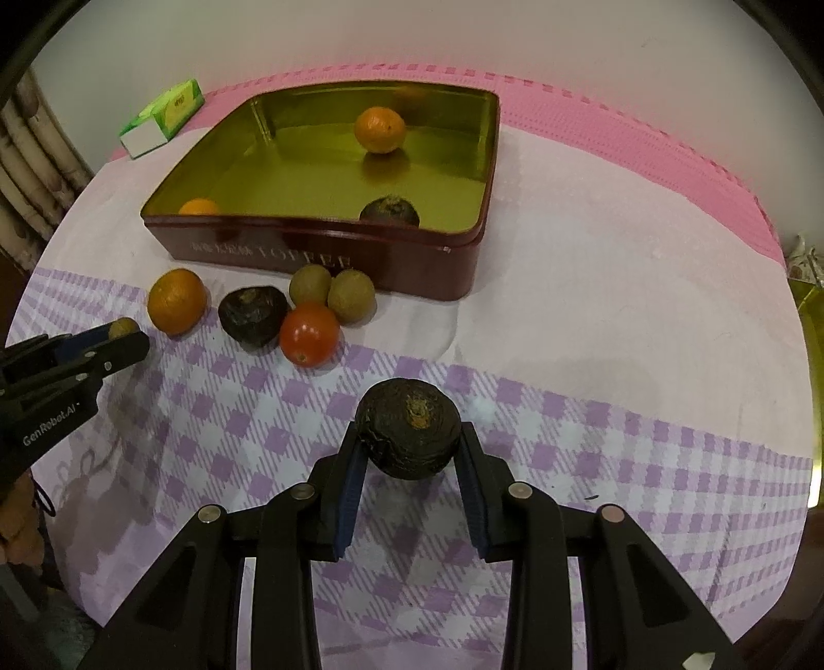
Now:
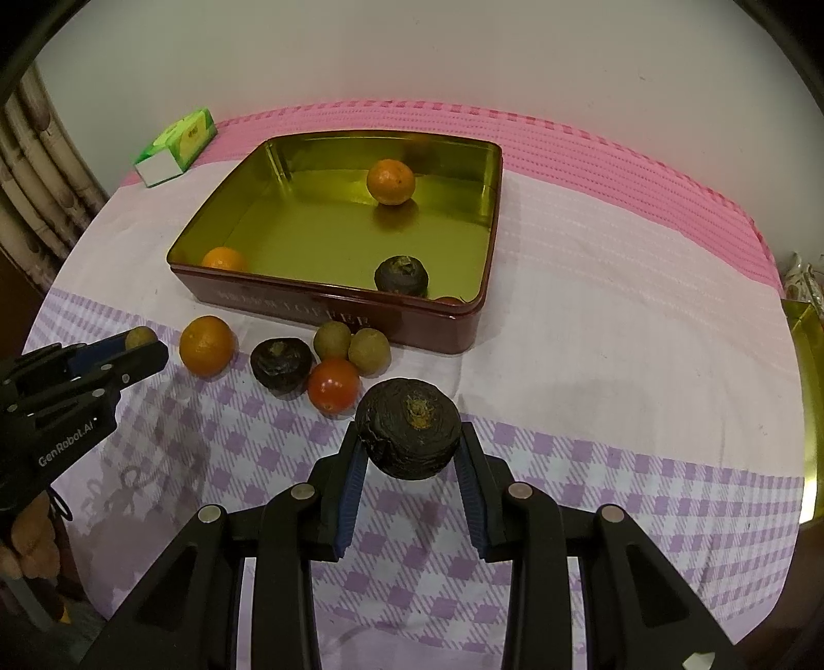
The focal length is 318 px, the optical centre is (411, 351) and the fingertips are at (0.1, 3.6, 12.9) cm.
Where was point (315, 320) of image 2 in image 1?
[293, 266]
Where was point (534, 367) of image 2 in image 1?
[540, 317]
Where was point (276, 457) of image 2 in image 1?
[246, 422]
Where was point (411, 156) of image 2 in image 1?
[403, 110]
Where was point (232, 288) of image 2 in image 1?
[206, 236]
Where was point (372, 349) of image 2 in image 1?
[354, 292]
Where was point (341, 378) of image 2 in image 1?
[317, 325]
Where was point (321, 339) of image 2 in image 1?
[297, 283]
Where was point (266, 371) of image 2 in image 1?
[234, 320]
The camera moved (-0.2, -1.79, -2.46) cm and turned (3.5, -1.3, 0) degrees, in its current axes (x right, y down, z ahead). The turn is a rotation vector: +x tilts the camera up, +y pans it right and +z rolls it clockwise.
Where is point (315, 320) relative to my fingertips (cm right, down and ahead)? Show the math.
Match in image 1: (293, 266)
Lens distortion: too large to triangulate
Depth ≈ 19.7 cm
Right of the camera ≈ -6.1 cm
Down from the camera ≈ -2.0 cm
From the fingertips = (right, down, depth) - fingertips = (-6.1, -2.0, 19.7) - (0.1, 3.6, 12.9) = (-6.2, -5.6, 6.8) cm
If I closed now, would that point be between the fingertips? no
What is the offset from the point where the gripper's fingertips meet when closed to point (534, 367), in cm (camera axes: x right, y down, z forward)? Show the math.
Match in image 1: (540, 317)
Lens distortion: small
Corrected for the turn = (540, 317) rotated by (-3.5, 1.3, 0) degrees = (548, 336)
Shift in y = 336 - 367 = -31 px
Pixels from centre = 336 - 351 = -15 px
Depth = (focal length · move down - pixels from centre · move ahead) / shift = (318 · (-1.79) - (-15) · (-2.46)) / (-31) = (-569.22 - 36.9) / (-31) = -606.12 / (-31) = 19.6 cm
Right of the camera ≈ 8.0 cm
Down from the camera ≈ 1.0 cm
From the fingertips = (right, down, depth) - fingertips = (8.0, 1.0, 19.6) - (0.1, 3.6, 12.9) = (7.9, -2.6, 6.7) cm
If I closed now, would that point be between the fingertips? no
